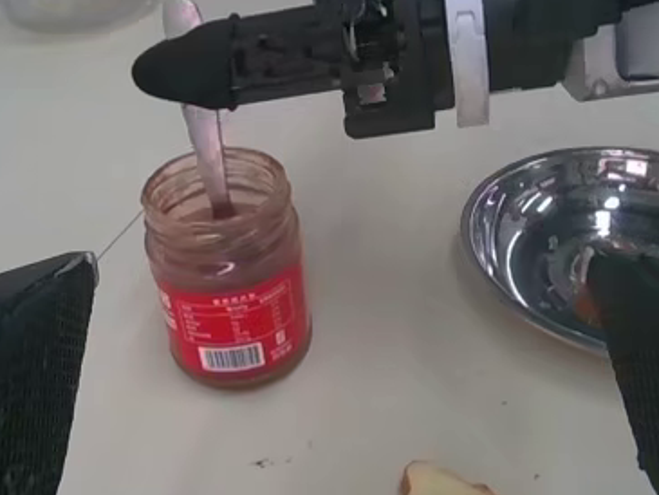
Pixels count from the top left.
Input: From this vantage point, how far off is the spoon? Reply in plain English.
Output: From the lens, the spoon is about 23.5 cm away.
Input: From this vantage point, how far off is the jam? Reply in plain English.
Output: From the lens, the jam is about 23.7 cm away.
Input: Can you estimate how wide the jam actually is? Reply in plain English.
Output: The true width of the jam is 5.2 cm.
